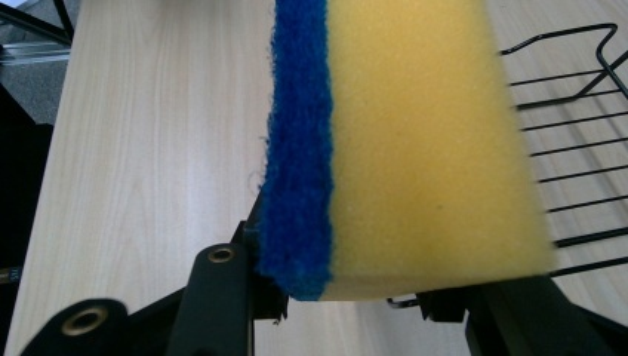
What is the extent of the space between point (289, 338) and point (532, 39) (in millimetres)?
305

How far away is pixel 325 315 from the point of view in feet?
0.642

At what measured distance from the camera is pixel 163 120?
257 mm

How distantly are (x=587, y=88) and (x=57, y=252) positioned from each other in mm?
390

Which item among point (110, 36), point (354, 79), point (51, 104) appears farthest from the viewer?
point (51, 104)

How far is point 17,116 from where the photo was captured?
0.459 metres

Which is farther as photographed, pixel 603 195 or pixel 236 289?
pixel 603 195

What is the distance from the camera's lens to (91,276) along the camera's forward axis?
0.208 metres

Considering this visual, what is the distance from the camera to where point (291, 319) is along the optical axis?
0.641ft

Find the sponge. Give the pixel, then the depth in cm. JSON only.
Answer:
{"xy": [400, 141], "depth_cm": 5.8}

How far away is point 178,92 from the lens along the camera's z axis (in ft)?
0.882

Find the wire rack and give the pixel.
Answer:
(578, 149)

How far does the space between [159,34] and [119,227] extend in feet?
0.604

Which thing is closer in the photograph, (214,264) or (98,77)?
(214,264)

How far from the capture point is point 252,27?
298mm

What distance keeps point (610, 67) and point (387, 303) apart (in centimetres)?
22.4

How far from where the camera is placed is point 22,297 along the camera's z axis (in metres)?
0.204

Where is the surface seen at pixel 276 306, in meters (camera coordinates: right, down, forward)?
(-0.009, 0.031, 0.076)

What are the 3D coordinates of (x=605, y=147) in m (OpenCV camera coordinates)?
(0.215, -0.022, 0.236)
